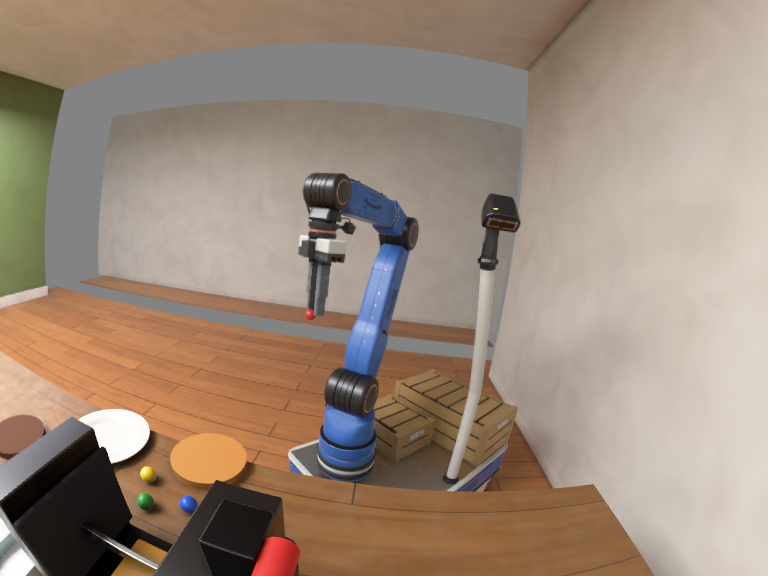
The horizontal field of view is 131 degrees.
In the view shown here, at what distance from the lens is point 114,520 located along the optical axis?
21.5 centimetres

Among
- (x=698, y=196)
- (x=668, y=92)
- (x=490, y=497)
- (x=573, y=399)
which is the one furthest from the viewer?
(x=573, y=399)

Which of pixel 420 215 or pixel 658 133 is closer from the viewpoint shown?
pixel 658 133

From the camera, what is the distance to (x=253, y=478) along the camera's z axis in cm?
43.6

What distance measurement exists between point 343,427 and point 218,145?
14.112 feet

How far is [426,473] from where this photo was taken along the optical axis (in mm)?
1124

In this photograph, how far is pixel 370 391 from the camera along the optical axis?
1.008 metres

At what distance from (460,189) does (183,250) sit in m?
3.853

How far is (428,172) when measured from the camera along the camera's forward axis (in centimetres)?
389.6

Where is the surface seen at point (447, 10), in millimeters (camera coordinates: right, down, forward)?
(426, -1860, 1682)

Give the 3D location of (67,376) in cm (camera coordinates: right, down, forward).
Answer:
(-217.9, 60.9, 152.0)

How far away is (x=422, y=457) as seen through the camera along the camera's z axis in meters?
1.222

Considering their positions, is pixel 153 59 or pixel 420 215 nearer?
pixel 153 59

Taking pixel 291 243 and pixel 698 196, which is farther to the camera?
pixel 291 243

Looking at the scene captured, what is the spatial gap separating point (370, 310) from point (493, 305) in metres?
3.404

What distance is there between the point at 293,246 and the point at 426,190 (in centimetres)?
179.3

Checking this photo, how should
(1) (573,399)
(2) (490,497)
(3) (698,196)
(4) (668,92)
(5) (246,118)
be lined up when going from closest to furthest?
(2) (490,497) → (3) (698,196) → (4) (668,92) → (1) (573,399) → (5) (246,118)

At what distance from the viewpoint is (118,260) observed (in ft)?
13.884

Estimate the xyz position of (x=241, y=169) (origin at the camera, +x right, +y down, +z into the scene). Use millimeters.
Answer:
(-1872, -1557, 3951)

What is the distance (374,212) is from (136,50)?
130.25 inches

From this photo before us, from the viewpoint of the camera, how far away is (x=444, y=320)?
4212 millimetres

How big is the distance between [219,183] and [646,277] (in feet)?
15.057

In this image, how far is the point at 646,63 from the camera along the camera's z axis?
87.6 cm
